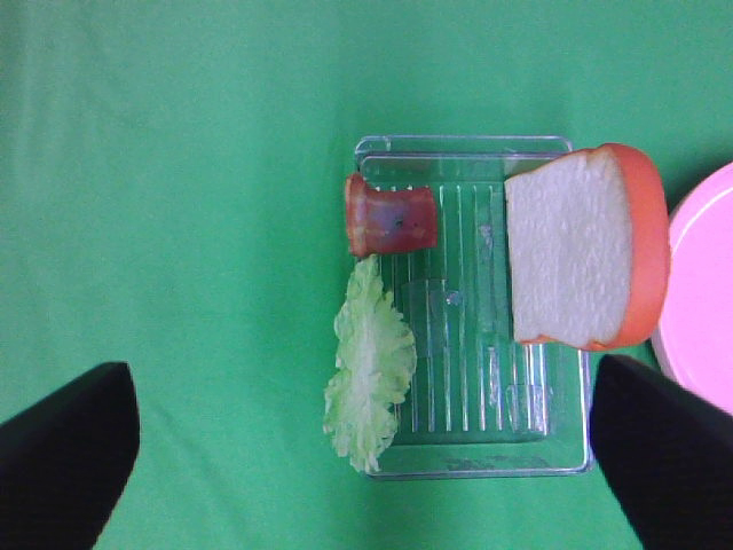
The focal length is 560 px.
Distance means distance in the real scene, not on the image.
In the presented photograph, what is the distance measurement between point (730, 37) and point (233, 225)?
0.38 m

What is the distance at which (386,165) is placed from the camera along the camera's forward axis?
1.157 feet

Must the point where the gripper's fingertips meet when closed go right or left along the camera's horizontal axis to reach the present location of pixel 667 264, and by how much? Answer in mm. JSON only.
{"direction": "right", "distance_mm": 132}

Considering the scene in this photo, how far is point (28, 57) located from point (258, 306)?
0.720 ft

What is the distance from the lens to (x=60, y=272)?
0.35 m

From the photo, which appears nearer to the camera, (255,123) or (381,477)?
(381,477)

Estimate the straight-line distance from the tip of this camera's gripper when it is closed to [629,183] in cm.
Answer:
18.7

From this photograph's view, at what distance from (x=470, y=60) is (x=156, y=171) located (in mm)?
225

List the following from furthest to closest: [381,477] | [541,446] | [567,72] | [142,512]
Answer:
[567,72]
[541,446]
[142,512]
[381,477]

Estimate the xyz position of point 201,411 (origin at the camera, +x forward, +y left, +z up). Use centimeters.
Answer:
(35.3, 10.1, -10.1)

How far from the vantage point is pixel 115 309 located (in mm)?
355

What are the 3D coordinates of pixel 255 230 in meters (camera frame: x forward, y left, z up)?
(0.368, 0.071, 0.012)

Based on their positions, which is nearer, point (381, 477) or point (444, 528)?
point (381, 477)

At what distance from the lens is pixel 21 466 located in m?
0.08

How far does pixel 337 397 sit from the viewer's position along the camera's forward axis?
0.905ft

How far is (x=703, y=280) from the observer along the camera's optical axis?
1.229 ft

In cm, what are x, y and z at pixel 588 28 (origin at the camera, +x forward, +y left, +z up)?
(40.4, -15.9, 15.7)

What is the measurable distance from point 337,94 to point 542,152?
0.460 ft

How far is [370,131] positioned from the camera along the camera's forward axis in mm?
383

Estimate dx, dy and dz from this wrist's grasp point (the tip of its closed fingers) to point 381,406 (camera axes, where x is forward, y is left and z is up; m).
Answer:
(0.222, -0.011, -0.063)

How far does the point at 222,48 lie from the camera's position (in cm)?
38.1

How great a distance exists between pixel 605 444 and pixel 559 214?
0.21 meters

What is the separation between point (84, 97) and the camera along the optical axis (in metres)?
0.37

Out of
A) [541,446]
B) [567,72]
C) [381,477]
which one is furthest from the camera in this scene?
[567,72]

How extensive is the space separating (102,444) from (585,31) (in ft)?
1.34

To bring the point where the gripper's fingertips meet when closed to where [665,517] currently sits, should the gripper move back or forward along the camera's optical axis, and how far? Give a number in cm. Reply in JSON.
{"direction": "back", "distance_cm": 2.4}
